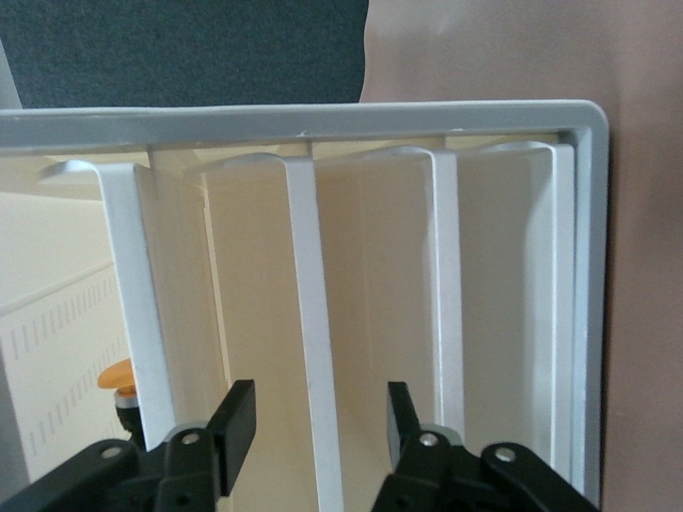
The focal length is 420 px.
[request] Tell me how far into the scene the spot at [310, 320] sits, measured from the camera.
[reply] 17.3 cm
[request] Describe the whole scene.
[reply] Two black gripper fingers reach in from the bottom of the view over a whitish container split into sections by upright dividers. A small object with an orange top and a dark lower part is visible at the left. Around the container are a dark textured surface at the top and a brownish-pink surface on the right.
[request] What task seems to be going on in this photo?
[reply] The gripper seems to be reaching into or over a white compartmented container, though the exact goal isn't clear.
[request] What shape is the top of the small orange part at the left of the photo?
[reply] It is rounded, a bit like a mushroom cap.
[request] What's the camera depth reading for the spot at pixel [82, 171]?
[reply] 15.0 cm
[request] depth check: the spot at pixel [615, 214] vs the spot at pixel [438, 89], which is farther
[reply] the spot at pixel [438, 89]
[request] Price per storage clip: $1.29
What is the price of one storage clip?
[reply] $1.29
